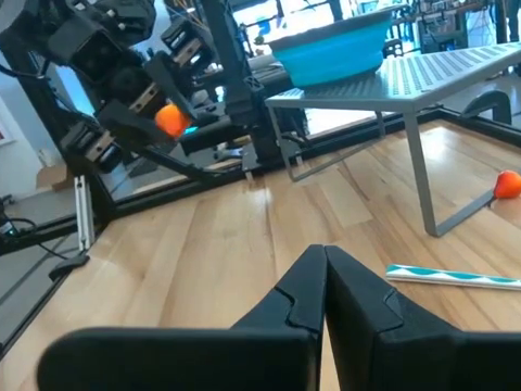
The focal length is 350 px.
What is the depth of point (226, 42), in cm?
62.1
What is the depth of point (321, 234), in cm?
45.9
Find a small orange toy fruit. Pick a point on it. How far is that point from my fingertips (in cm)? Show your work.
Where the fingertips would meet: pixel (329, 257), depth ~ 10.9 cm
Small orange toy fruit: pixel (509, 188), depth ~ 40.2 cm
Forward = object depth - fingertip depth = 40.2 - 10.9 = 29.3 cm
Right of the fingertips ~ 23.7 cm
Down from the fingertips ~ -2.9 cm
Straight-line distance = sqrt(forward**2 + right**2 + down**2) = sqrt(29.3**2 + 23.7**2 + (-2.9)**2) = 37.8 cm
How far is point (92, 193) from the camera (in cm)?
70.8
